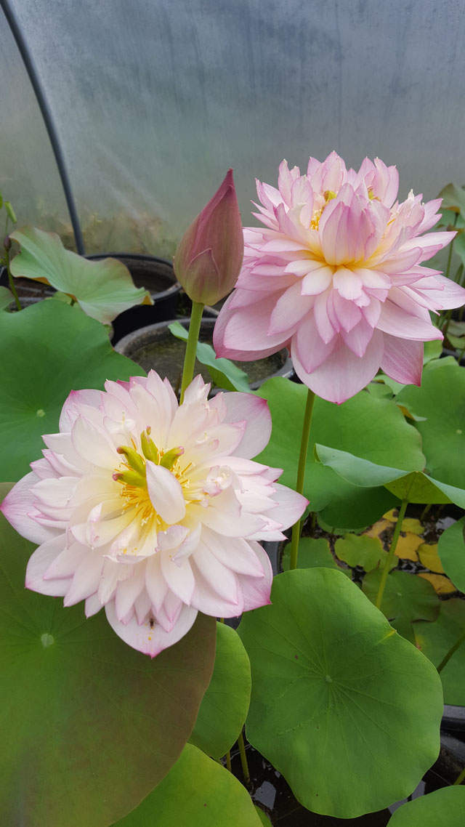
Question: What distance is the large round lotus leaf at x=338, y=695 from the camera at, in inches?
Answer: 24.9 inches

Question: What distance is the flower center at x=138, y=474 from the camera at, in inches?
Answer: 18.5 inches

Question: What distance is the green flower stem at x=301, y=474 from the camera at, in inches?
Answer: 26.2 inches

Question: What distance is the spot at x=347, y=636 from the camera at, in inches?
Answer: 25.1 inches

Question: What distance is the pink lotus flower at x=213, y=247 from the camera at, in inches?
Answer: 20.0 inches

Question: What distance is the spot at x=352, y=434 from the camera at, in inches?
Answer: 34.3 inches

